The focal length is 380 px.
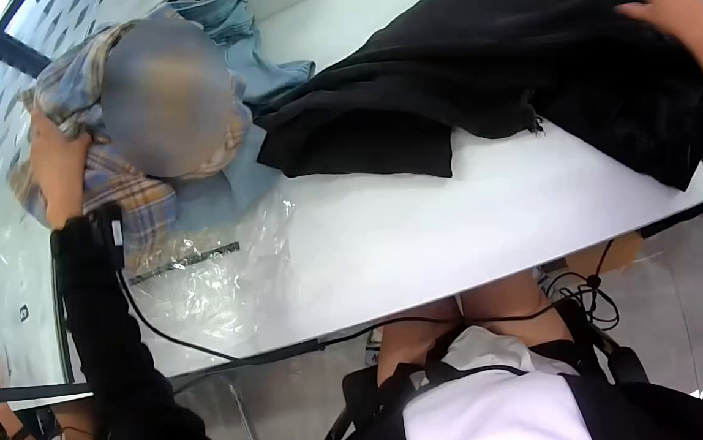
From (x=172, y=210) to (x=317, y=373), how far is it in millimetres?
991

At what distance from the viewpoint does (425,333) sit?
0.557 meters

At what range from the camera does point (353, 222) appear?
41.1cm

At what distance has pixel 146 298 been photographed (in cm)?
47.0

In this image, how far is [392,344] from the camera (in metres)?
0.576

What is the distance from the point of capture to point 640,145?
0.999 feet

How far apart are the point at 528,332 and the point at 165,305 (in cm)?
52.1

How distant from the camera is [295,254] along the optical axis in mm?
431

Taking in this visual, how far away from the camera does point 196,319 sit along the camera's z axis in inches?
17.70

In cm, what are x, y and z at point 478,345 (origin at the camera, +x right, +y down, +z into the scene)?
(16.4, 16.2, 45.2)

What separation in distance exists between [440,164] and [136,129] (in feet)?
1.090

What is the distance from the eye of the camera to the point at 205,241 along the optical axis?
0.463 m

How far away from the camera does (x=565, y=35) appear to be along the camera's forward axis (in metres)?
0.314

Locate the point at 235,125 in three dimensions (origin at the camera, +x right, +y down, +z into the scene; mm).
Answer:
(-120, -98, 366)

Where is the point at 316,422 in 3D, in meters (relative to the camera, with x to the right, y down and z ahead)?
(-0.117, 0.602, 1.014)

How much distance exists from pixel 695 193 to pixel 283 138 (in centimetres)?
46.0

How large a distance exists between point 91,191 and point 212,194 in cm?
15.0
